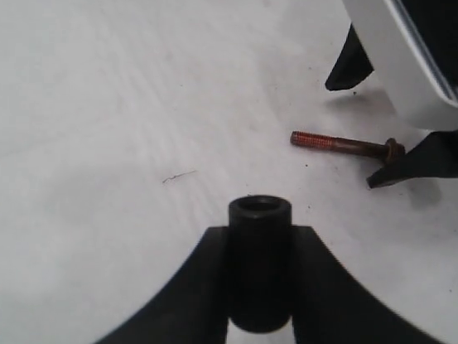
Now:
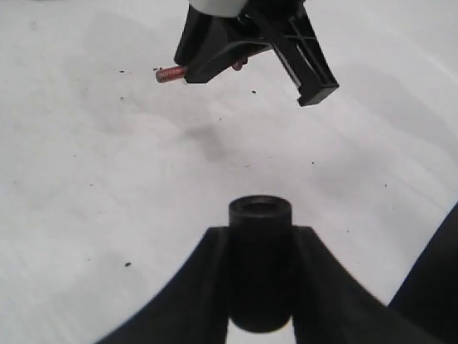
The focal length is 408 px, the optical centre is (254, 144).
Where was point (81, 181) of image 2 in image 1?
[307, 202]
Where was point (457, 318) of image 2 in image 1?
out of view
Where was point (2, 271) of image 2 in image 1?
hidden
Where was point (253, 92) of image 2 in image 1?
out of view
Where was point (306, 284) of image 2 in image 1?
on the gripper
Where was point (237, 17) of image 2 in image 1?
moved
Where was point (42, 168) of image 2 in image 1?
[270, 182]
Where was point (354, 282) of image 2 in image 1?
on the gripper
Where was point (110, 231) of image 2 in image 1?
hidden
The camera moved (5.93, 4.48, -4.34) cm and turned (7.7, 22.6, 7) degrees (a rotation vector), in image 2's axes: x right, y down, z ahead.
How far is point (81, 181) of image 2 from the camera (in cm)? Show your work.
Match in image 1: (307, 202)
Lens distortion: small
Without the rotation = (307, 202) rotated by (-7.7, -22.6, -7) degrees = (153, 265)
Parallax in y = 265 - 181 = 84 px
Pixels from centre = 265 - 144 = 121 px
Depth = (focal length * move down - pixels from centre * move ahead) / parallax = (408 * 4.48 - 121 * (-4.34)) / 84 = (1827.84 - (-525.14)) / 84 = 2352.98 / 84 = 28.0 cm
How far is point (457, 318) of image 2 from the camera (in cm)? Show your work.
Match in image 1: out of view, so can't triangulate
Depth ~ 33.9 cm
